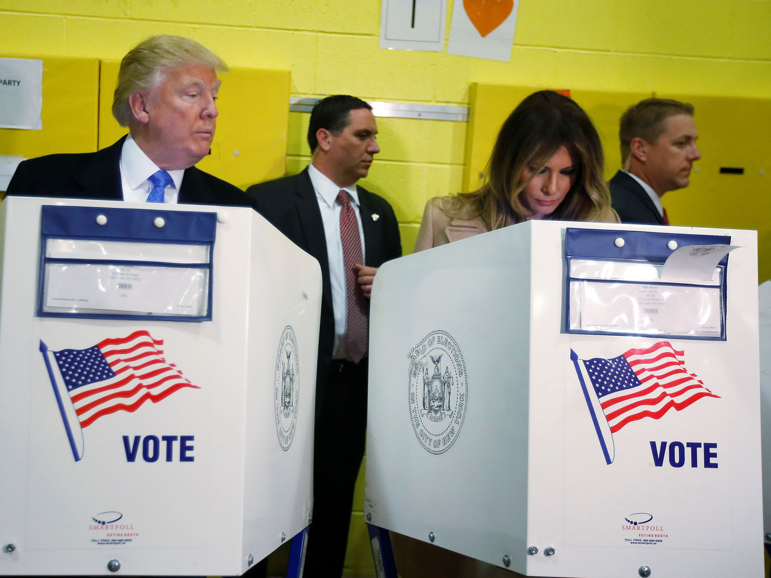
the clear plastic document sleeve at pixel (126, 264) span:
0.9ft
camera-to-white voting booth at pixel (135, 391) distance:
5.1ft
